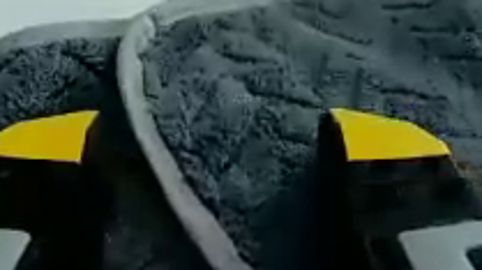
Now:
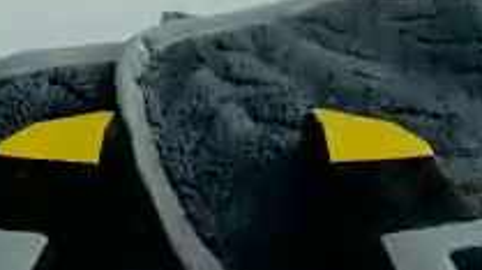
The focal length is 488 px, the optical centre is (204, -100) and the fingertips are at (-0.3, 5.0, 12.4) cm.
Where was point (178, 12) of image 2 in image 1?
out of view
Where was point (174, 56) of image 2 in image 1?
[178, 32]
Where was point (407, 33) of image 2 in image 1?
[399, 21]
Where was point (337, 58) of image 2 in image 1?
[332, 41]
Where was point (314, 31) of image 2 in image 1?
[310, 15]
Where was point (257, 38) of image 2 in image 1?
[256, 19]
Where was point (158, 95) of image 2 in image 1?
[160, 69]
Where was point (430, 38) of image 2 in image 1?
[421, 26]
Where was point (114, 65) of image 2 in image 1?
[119, 40]
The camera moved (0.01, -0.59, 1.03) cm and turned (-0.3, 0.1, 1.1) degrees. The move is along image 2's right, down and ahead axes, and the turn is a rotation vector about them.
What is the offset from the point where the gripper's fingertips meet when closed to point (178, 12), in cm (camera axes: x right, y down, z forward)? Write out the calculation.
Match in image 1: out of view, so can't triangulate
Depth by eye ~ 20.8 cm
Right of the camera = (x - centre x) * depth / focal length = (178 - 204) * 20.8 / 488 = -1.1 cm
Down from the camera = (y - centre y) * depth / focal length = (12 - (-100)) * 20.8 / 488 = 4.8 cm
From the fingertips = (right, down, depth) - fingertips = (-1.1, 4.8, 20.8) - (-0.3, 5.0, 12.4) = (-0.8, -0.2, 8.4) cm
Would closing now pinch that exact spot? no
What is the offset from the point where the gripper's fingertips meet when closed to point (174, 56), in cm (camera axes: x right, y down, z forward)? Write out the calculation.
Match in image 1: (178, 32)
Lens distortion: too large to triangulate
Depth by eye ~ 14.6 cm
Right of the camera = (x - centre x) * depth / focal length = (174 - 204) * 14.6 / 488 = -0.9 cm
Down from the camera = (y - centre y) * depth / focal length = (56 - (-100)) * 14.6 / 488 = 4.7 cm
From the fingertips = (right, down, depth) - fingertips = (-0.9, 4.7, 14.6) - (-0.3, 5.0, 12.4) = (-0.6, -0.3, 2.2) cm
Would closing now pinch that exact spot? no
